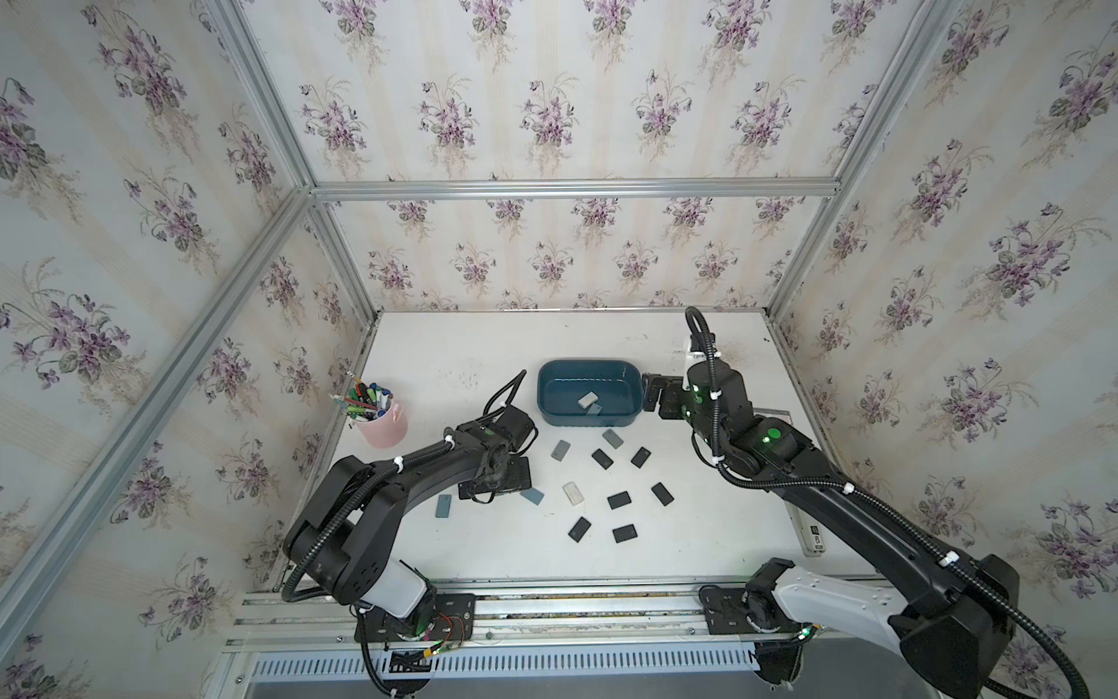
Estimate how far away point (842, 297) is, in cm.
99.6
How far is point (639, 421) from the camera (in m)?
0.990
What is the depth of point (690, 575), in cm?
78.7
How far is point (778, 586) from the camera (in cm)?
63.1
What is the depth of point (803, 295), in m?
1.148
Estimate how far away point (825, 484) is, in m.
0.481
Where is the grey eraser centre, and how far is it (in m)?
(561, 448), 0.948 m
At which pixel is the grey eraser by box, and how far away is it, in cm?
(612, 438), 96.4 cm
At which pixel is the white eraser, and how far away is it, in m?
(570, 489), 0.885 m
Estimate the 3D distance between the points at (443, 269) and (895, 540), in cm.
106.4
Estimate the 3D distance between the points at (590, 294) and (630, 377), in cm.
32.3
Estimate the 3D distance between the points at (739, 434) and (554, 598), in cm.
46.8
